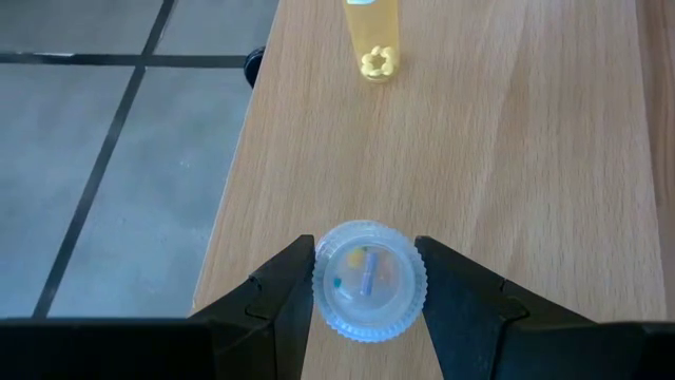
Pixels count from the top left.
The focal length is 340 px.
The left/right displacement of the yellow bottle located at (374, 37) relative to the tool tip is 0.6 centimeters right.
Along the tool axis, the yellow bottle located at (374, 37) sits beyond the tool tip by 7.2 centimeters.
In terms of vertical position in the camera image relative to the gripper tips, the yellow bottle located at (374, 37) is further up.
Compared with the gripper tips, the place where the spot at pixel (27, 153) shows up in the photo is higher.
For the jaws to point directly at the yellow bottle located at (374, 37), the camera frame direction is up.
